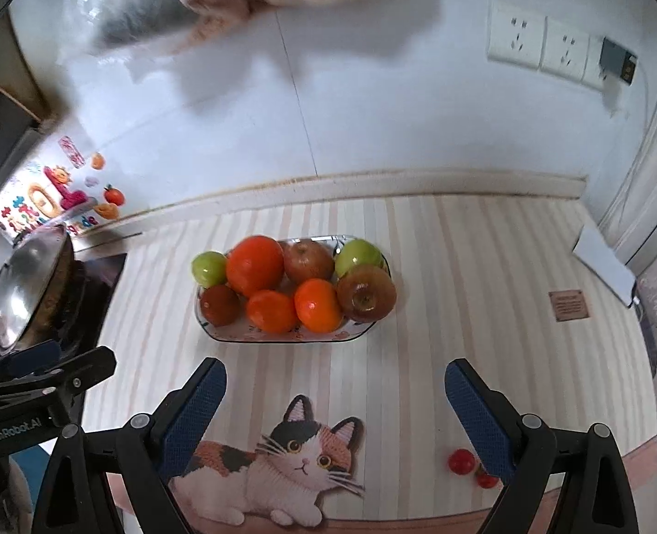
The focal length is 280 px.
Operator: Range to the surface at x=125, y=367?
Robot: roughly 0.37 meters
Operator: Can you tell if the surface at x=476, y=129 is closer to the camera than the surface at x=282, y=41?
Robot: no
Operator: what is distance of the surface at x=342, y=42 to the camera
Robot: roughly 0.27 meters
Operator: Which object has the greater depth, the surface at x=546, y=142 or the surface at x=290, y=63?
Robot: the surface at x=546, y=142
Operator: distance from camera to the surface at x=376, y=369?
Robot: roughly 0.32 meters
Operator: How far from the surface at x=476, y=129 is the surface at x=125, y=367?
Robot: roughly 0.69 meters
